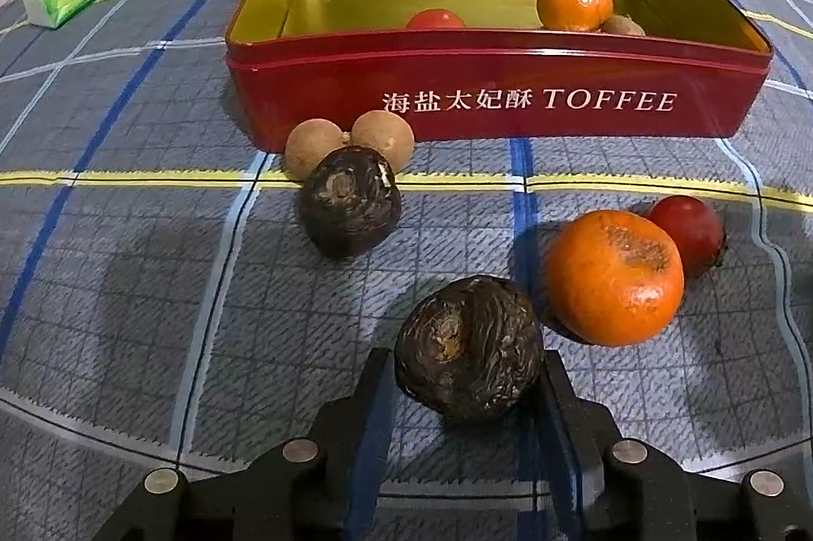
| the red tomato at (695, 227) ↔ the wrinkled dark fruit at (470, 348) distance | 8.5 cm |
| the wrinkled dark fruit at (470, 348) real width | 3.4 cm |
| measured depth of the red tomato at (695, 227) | 14.0 cm |
